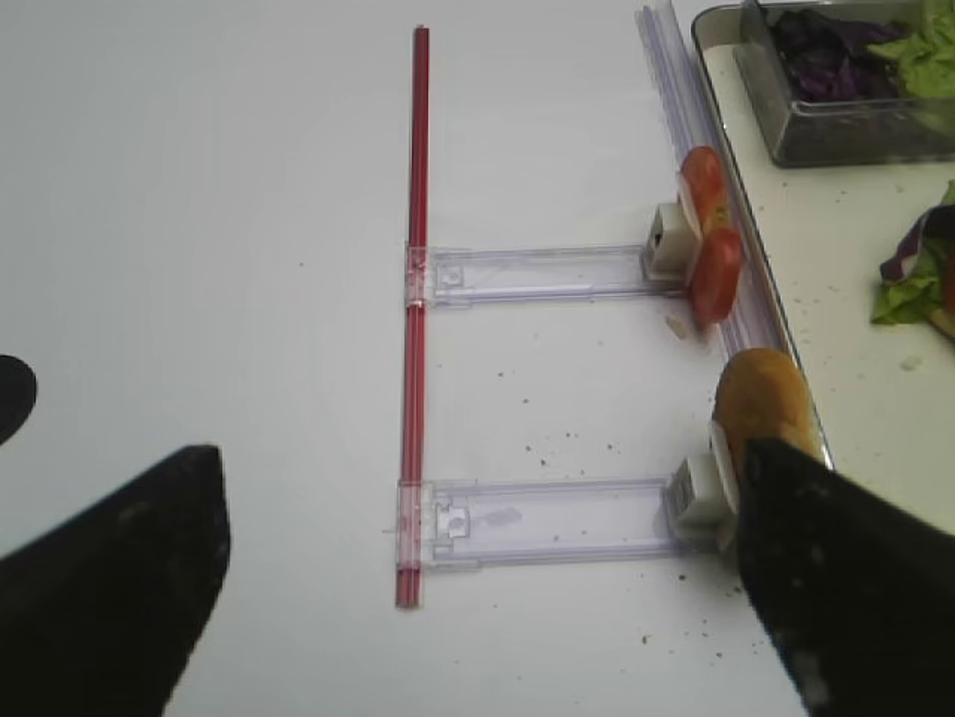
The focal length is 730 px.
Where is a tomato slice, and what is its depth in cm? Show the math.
Location: (714, 283)
Opposite edges: (706, 322), (725, 228)
Apparent size = √((725 − 706)² + (322 − 228)²) = 96 px
Real size ≈ 4.6 cm
Depth = focal length × real size / apparent size = 730 × 4.6 / 96 = 35.0 cm
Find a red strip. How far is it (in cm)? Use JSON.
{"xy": [412, 441], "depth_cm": 35.4}
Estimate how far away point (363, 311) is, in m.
0.397
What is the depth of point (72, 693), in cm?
7.8
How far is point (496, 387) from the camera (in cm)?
36.9
